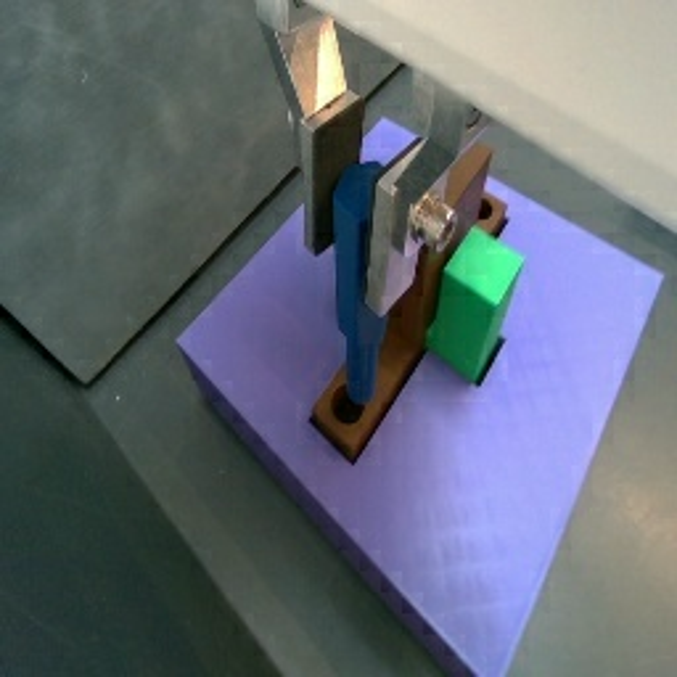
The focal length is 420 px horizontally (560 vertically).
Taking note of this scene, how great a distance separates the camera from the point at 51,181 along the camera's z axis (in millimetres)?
307

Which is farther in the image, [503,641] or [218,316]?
[218,316]

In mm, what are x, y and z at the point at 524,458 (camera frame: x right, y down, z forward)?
(105, 48, 222)

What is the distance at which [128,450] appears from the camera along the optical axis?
0.982 ft

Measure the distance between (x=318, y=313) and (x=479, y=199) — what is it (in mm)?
111

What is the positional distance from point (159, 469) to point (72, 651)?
0.155 metres

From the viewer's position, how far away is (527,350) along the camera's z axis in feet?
0.826

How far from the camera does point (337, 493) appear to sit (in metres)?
0.221

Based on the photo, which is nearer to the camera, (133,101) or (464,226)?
(464,226)

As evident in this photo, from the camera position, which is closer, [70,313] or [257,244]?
[70,313]

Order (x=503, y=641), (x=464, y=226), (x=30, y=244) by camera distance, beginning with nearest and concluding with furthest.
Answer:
(x=503, y=641)
(x=464, y=226)
(x=30, y=244)

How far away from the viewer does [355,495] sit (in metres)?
0.220

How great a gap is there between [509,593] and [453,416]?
0.072 m

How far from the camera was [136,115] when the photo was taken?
1.106 ft

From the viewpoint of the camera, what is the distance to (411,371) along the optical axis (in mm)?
257

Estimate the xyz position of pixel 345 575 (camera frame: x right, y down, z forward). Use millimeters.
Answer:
(9, 107, 252)

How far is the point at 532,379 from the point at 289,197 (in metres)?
0.260

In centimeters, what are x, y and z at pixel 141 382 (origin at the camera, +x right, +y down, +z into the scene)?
(-14.9, 2.4, 32.5)

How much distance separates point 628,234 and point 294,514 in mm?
336

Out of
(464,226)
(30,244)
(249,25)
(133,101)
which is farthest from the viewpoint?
(249,25)

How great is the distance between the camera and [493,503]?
213 millimetres

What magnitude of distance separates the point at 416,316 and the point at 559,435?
9.3 centimetres

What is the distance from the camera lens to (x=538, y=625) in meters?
0.235
